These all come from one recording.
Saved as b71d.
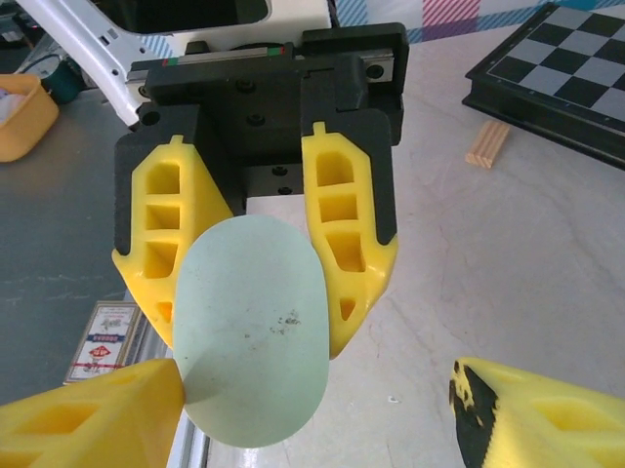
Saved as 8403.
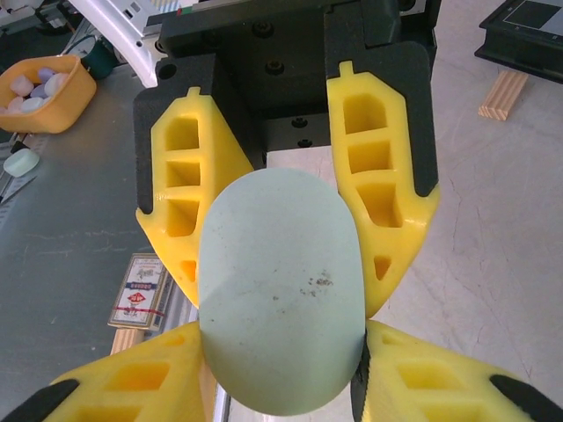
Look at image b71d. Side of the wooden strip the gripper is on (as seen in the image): left
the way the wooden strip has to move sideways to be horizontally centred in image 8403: left.
